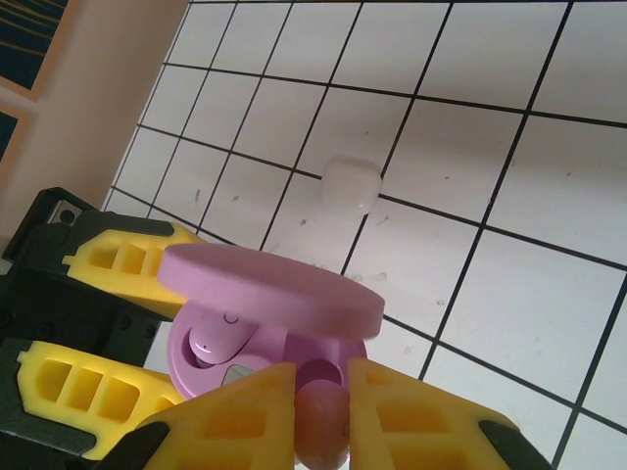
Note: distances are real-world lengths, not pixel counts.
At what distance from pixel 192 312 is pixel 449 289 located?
249 millimetres

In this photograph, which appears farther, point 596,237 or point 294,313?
point 596,237

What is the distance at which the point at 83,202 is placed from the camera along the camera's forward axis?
0.168 metres

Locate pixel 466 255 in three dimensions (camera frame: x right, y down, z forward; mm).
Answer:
(124, 13, 312)

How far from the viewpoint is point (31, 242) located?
0.140 meters

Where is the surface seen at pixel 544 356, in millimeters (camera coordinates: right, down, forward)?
(164, 84, 272)

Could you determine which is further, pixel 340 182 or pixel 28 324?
pixel 340 182

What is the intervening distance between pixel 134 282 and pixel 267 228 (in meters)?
0.288

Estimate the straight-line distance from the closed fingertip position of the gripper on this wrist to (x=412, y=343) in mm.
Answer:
244

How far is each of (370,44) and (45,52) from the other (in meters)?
0.447

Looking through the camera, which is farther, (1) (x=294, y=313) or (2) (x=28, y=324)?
(2) (x=28, y=324)

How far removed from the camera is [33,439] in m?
0.109

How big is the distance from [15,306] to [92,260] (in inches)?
1.29

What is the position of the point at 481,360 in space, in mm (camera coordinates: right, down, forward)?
(127, 92, 291)

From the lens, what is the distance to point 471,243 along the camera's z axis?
0.312 meters

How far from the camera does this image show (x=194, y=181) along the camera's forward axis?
48.8 cm

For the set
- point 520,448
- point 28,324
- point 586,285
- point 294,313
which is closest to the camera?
point 520,448

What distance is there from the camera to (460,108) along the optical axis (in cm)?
34.0

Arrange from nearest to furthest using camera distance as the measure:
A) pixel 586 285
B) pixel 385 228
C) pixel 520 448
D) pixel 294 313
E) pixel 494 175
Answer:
pixel 520 448
pixel 294 313
pixel 586 285
pixel 494 175
pixel 385 228

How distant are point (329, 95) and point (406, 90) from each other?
0.277ft

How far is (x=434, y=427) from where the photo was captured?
0.071m

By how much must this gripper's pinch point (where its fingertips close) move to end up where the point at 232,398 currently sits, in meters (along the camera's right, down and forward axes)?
(-0.017, -0.005, -0.021)

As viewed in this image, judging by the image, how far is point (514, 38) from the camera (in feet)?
1.081

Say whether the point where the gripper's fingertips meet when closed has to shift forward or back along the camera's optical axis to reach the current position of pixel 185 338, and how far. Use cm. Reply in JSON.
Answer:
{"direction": "forward", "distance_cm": 1.8}

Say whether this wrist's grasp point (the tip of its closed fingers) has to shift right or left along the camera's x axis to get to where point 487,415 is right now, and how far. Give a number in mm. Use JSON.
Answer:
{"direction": "right", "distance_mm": 27}

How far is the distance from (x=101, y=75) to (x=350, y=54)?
40.3cm

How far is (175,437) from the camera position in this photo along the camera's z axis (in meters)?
0.060
